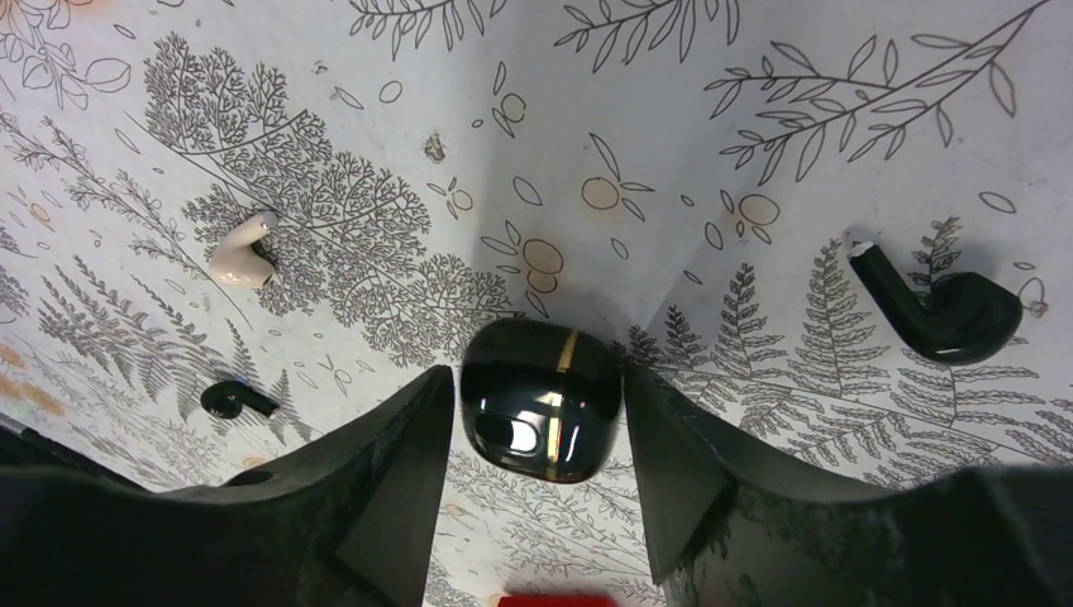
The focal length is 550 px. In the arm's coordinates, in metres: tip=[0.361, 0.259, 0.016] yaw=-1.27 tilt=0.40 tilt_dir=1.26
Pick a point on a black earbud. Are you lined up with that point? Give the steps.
Black earbud: at (959, 325)
Going straight down, the gripper lands at: (538, 376)
Gap right in the picture: about 0.086 m
Gap up in the picture: about 0.039 m
Picture right, in the arm's axes = (cos(yaw), sin(yaw)) = (cos(-1.27), sin(-1.27)) = (0.296, -0.955)
Picture up, in the arm's axes = (-sin(yaw), cos(yaw)) = (0.955, 0.296)
Move = gap right * picture right + gap up * picture up = 0.086 * (0.296, -0.955) + 0.039 * (0.955, 0.296) = (0.063, -0.071) m
Goal = tip + move = (0.361, 0.259) + (0.063, -0.071) = (0.424, 0.188) m
Distance to move = sqrt(0.063^2 + (-0.071)^2) = 0.095 m
Lined up (within 0.02 m)? 0.095 >= 0.02, so no
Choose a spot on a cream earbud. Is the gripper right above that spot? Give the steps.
Cream earbud: at (239, 268)
Going straight down, the gripper lands at: (538, 376)
Gap right in the picture: about -0.098 m
Gap up in the picture: about 0.015 m
Picture right, in the arm's axes = (cos(yaw), sin(yaw)) = (cos(-1.27), sin(-1.27)) = (0.296, -0.955)
Picture up, in the arm's axes = (-sin(yaw), cos(yaw)) = (0.955, 0.296)
Move = gap right * picture right + gap up * picture up = -0.098 * (0.296, -0.955) + 0.015 * (0.955, 0.296) = (-0.015, 0.098) m
Goal = tip + move = (0.361, 0.259) + (-0.015, 0.098) = (0.346, 0.357) m
Distance to move = sqrt((-0.015)^2 + 0.098^2) = 0.099 m
Lined up (within 0.02 m)? 0.099 >= 0.02, so no
